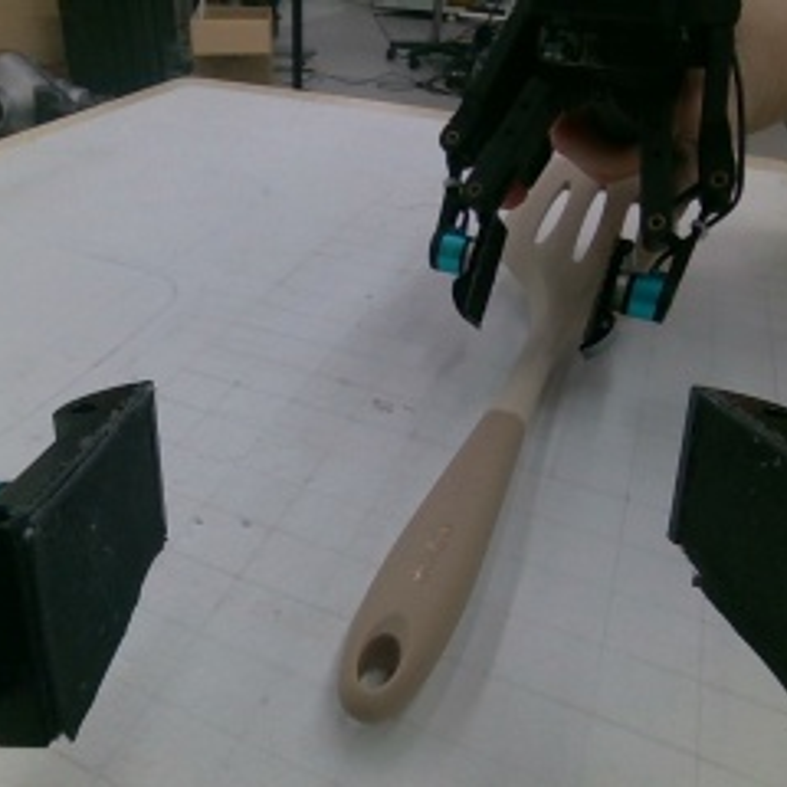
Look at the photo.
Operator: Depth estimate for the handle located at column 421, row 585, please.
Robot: 17.3 cm
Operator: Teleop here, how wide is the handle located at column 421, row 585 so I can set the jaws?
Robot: 2.1 cm
